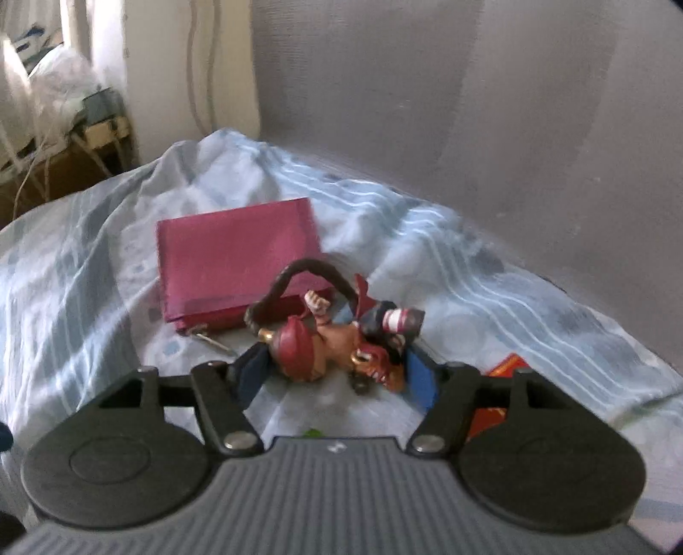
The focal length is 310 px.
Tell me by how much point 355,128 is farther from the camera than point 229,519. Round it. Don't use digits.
Twelve inches.

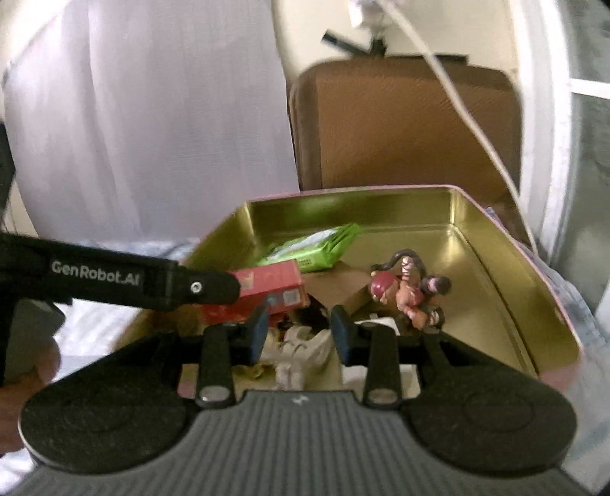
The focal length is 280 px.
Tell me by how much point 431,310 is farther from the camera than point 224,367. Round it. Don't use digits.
Five inches.

